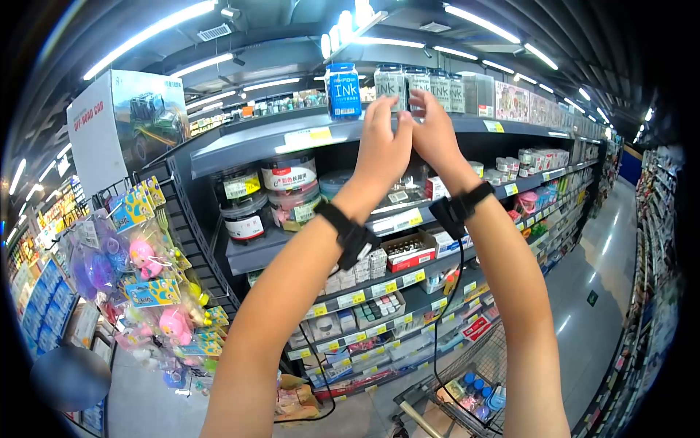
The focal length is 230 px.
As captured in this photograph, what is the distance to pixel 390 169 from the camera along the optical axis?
276 mm

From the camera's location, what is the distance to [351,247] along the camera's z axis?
296 millimetres

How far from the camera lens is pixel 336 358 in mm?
860

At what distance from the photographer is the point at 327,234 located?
0.870 feet

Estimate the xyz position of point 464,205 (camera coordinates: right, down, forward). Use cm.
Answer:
(15.1, -2.0, 26.4)

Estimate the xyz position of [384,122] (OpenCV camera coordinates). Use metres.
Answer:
(0.049, -0.131, 0.279)

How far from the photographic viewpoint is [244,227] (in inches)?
17.57

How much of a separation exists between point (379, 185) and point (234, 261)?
35.6 centimetres

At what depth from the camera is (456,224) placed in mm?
310

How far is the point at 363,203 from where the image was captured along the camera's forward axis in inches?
10.74

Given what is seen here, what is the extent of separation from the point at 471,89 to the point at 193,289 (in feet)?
2.780

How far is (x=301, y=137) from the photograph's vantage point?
377 millimetres

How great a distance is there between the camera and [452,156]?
0.270 metres

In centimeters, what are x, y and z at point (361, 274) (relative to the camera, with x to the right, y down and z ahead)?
(4.1, 16.0, 65.8)

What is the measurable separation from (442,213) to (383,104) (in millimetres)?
186
